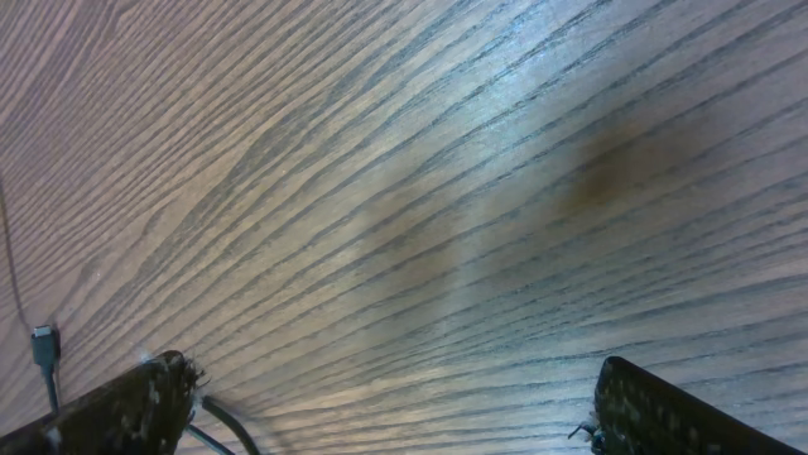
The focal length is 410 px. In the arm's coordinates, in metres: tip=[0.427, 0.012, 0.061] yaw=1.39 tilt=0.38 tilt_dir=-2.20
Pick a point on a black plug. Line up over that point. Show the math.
Black plug: pixel (46, 335)
Spot straight below the gripper: (461, 273)
Error right in the image ≈ -0.281 m
Error up in the image ≈ -0.086 m
Image right, in the arm's axes = (cos(yaw), sin(yaw)) = (cos(1.39), sin(1.39)) = (0.180, 0.984)
Image up, in the arm's axes = (-sin(yaw), cos(yaw)) = (-0.984, 0.180)
Move = error right · image right + error up · image up = -0.281 · (0.180, 0.984) + (-0.086) · (-0.984, 0.180) = (0.034, -0.292) m
Goal = tip + move = (0.427, 0.012) + (0.034, -0.292) = (0.461, -0.280) m
Length of the move = √(0.034² + (-0.292)²) = 0.294 m
Lined up to begin with (within 0.02 m)? 0.294 ≥ 0.02, so no
